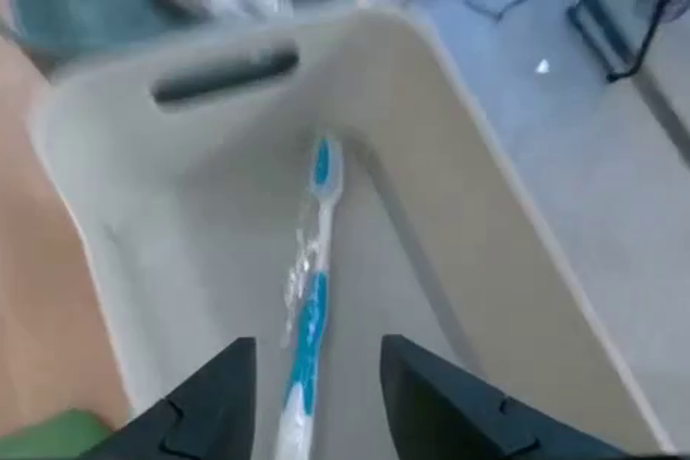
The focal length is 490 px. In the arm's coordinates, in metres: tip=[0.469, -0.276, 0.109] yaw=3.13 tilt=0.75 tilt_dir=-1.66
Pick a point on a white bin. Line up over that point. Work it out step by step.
White bin: at (240, 195)
Where the gripper would land: (289, 401)
Offset right in the picture ≈ -0.023 m
Offset up in the picture ≈ 0.093 m
Picture right, in the arm's axes = (cos(yaw), sin(yaw)) = (cos(3.13), sin(3.13)) = (-1.000, 0.012)
Picture up, in the arm's axes = (-sin(yaw), cos(yaw)) = (-0.012, -1.000)
Move = offset right × picture right + offset up × picture up = -0.023 × (-1.000, 0.012) + 0.093 × (-0.012, -1.000) = (0.022, -0.093) m
Target = tip + move = (0.469, -0.276) + (0.022, -0.093) = (0.491, -0.369) m
Length of the move = √(0.022² + (-0.093)²) = 0.096 m
Lined up before moving (within 0.02 m)? 0.096 ≥ 0.02, so no
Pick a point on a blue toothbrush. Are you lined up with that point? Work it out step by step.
Blue toothbrush: at (307, 313)
Where the gripper would land: (289, 401)
Offset right in the picture ≈ 0.008 m
Offset up in the picture ≈ 0.037 m
Picture right, in the arm's axes = (cos(yaw), sin(yaw)) = (cos(3.13), sin(3.13)) = (-1.000, 0.012)
Picture up, in the arm's axes = (-sin(yaw), cos(yaw)) = (-0.012, -1.000)
Move = offset right × picture right + offset up × picture up = 0.008 × (-1.000, 0.012) + 0.037 × (-0.012, -1.000) = (-0.008, -0.037) m
Target = tip + move = (0.469, -0.276) + (-0.008, -0.037) = (0.461, -0.313) m
Length of the move = √((-0.008)² + (-0.037)²) = 0.038 m
Lined up (within 0.02 m)? 0.038 ≥ 0.02, so no
